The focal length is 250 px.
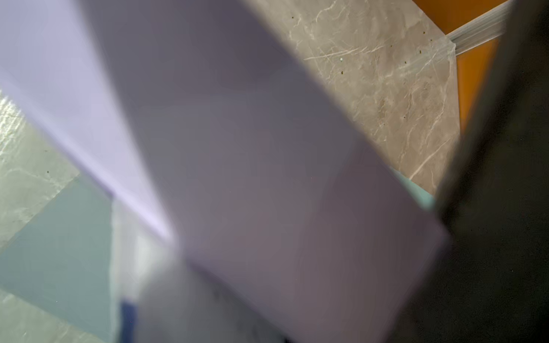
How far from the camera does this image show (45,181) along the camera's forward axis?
0.583 ft

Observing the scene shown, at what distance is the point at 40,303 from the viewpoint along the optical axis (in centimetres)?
17.1

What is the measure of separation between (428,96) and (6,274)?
0.589 metres

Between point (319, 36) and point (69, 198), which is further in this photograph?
point (319, 36)

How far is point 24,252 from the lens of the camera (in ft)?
0.556

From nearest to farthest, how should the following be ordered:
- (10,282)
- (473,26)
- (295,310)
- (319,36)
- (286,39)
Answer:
(295,310) < (10,282) < (286,39) < (319,36) < (473,26)

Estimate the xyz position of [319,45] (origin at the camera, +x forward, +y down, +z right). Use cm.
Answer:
(33.1, -16.1, 6.2)

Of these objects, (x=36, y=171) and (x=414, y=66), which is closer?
(x=36, y=171)

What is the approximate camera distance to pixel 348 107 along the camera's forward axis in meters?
0.344

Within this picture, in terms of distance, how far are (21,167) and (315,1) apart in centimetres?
35.8

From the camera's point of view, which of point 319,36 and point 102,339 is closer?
point 102,339

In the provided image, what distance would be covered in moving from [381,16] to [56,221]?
20.03 inches

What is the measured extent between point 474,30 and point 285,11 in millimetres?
540

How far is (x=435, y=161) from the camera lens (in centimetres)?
44.7

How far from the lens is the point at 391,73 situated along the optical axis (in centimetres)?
41.3

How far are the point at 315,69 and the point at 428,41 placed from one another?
352 mm

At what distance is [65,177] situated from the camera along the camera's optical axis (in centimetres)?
18.3

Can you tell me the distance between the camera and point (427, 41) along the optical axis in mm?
499

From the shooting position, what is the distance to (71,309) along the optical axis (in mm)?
178

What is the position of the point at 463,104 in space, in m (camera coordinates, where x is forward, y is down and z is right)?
(0.553, -0.147, 0.441)

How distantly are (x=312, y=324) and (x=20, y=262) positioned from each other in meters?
0.211

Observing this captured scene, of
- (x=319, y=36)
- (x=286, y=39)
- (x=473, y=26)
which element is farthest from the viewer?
(x=473, y=26)

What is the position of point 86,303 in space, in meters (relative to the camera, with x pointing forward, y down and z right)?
(0.182, 0.084, -0.128)
